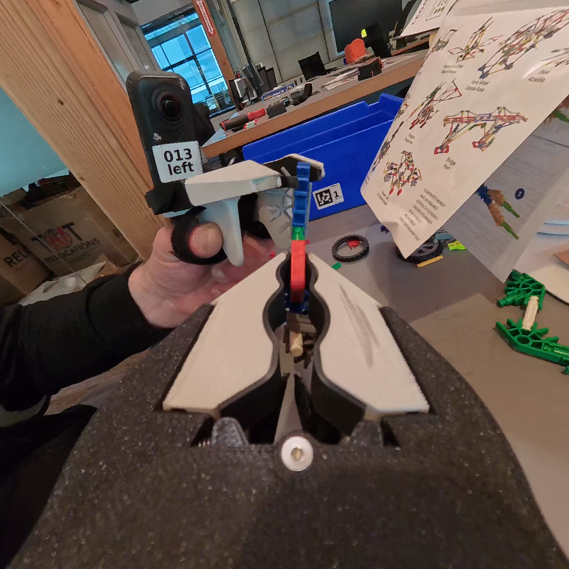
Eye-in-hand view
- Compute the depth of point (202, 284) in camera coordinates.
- 23.9 cm
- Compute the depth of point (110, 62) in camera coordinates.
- 367.0 cm
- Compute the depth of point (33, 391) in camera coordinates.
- 33.3 cm
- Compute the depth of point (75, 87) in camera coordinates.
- 60.8 cm
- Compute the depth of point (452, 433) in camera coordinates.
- 5.7 cm
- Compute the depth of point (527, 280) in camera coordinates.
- 20.0 cm
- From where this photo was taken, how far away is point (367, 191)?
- 23.1 cm
